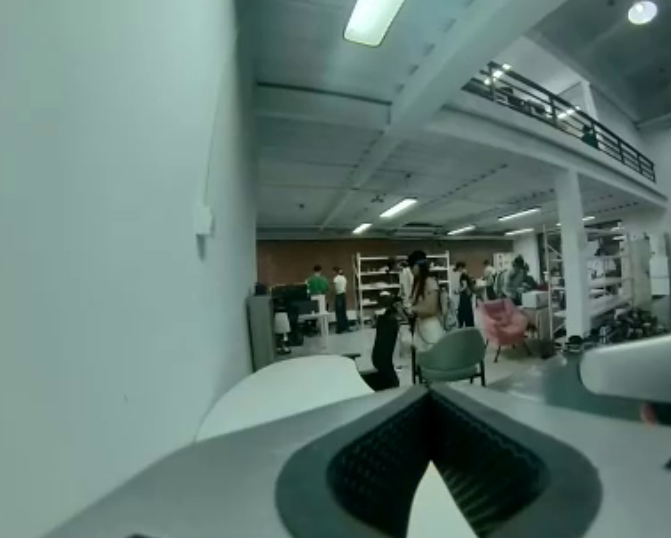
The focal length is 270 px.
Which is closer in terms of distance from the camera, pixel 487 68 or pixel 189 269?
pixel 189 269

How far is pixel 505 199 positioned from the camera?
4306 millimetres

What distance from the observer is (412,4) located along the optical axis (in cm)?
101.8

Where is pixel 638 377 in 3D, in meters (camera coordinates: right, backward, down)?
(0.111, -0.057, 0.046)

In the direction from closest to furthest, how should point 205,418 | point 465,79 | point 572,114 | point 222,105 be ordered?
point 205,418
point 222,105
point 465,79
point 572,114

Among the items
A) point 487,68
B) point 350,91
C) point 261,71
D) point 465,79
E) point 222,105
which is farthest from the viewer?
point 487,68

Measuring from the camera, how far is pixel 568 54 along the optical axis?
269.2cm

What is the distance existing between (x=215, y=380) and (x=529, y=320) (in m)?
4.262

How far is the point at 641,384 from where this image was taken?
5.5cm

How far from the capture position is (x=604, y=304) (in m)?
2.676

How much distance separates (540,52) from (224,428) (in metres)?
5.836

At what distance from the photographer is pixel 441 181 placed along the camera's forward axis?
12.607 ft

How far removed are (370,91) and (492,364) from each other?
139.19 inches

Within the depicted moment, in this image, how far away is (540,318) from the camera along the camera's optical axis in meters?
3.297

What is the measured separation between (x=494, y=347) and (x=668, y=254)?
5.581 metres

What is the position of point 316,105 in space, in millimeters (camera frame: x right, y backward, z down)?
(-204, -1939, -1250)

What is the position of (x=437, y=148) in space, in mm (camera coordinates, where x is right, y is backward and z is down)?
(1128, -2798, -1432)

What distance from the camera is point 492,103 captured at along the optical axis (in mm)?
2019

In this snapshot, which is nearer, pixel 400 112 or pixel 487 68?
pixel 400 112

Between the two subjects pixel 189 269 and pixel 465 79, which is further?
pixel 465 79

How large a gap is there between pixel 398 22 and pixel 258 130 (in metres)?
1.687

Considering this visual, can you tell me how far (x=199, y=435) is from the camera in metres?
0.656

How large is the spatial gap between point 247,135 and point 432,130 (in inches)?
56.77
